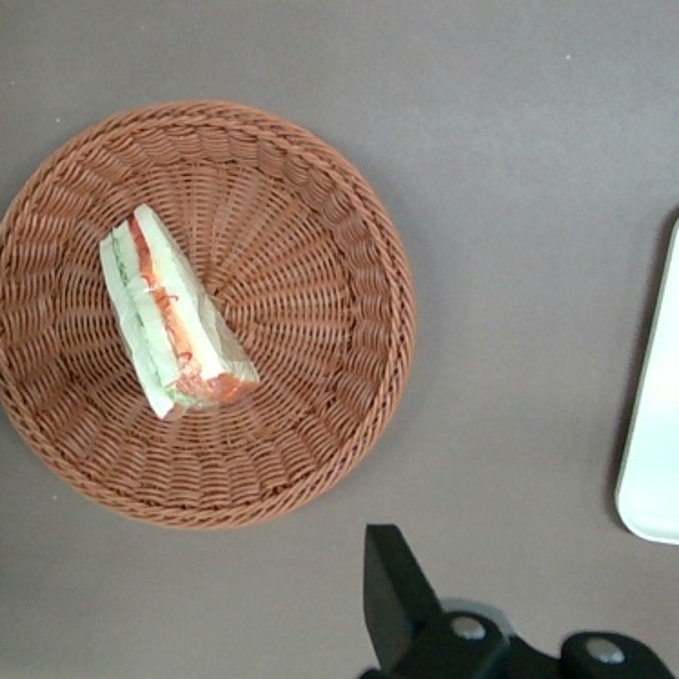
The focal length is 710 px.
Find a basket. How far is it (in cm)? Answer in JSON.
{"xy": [304, 420], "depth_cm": 51.7}
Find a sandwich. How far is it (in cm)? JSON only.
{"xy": [171, 316], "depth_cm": 42.6}
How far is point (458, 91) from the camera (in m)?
0.51
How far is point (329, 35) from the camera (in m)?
0.50
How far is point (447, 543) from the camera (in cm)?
54.3
